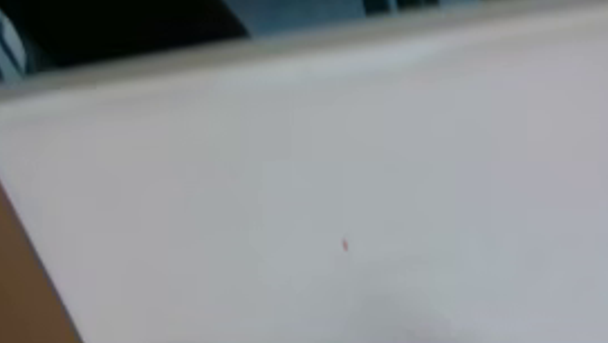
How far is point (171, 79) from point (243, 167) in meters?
0.106

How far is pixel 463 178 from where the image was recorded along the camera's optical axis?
648mm

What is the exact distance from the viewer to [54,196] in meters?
0.760

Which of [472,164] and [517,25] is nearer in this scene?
[517,25]

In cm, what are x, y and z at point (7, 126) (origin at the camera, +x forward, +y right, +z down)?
(72.3, -29.2, -4.5)

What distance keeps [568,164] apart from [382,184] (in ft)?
0.536

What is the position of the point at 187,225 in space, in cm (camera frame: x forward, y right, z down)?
(74.4, -11.8, 5.4)

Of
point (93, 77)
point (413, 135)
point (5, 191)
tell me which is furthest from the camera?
point (5, 191)

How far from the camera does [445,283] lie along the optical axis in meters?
0.716

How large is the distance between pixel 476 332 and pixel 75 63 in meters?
0.482

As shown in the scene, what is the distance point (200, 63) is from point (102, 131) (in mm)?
124

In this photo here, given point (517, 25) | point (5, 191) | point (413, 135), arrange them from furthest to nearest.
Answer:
1. point (5, 191)
2. point (413, 135)
3. point (517, 25)

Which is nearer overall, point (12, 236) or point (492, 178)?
point (492, 178)

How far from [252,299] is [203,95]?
9.50 inches

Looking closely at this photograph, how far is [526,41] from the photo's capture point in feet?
1.867

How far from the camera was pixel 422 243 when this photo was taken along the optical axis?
69.6 cm

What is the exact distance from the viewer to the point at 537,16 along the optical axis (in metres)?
0.562

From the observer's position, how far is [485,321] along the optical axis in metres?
0.732

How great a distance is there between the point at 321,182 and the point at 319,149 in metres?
0.037

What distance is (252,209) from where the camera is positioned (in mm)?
716

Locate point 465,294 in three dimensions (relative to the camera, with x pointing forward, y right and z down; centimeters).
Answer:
(72.0, 15.9, 12.1)

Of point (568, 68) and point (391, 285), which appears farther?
point (391, 285)

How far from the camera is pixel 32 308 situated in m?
0.782
